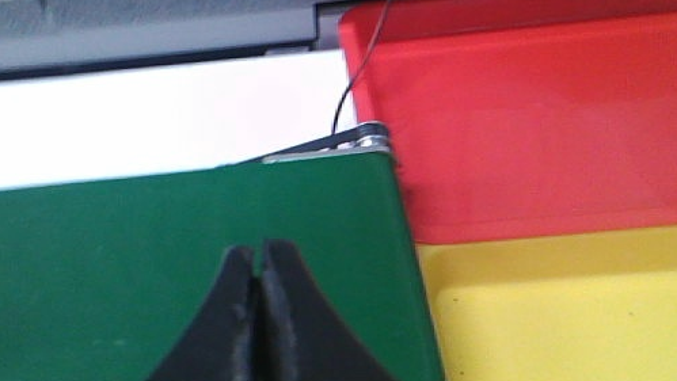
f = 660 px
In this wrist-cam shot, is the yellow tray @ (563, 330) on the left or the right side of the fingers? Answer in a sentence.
Aligning the TCP with the yellow tray @ (563, 330) requires a shift to the right.

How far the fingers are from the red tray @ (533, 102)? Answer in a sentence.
The distance separating the red tray @ (533, 102) from the fingertips is 43.6 cm.

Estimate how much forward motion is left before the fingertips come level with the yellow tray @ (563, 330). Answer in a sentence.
Looking down the gripper's axis, the fingertips are behind the yellow tray @ (563, 330) by 20.3 cm.

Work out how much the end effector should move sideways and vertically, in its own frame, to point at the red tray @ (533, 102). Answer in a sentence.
The gripper should go 20.9 cm to the right and 9.6 cm down.

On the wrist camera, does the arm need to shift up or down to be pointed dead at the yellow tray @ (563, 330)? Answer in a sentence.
In the gripper's camera frame, the direction toward the yellow tray @ (563, 330) is down.

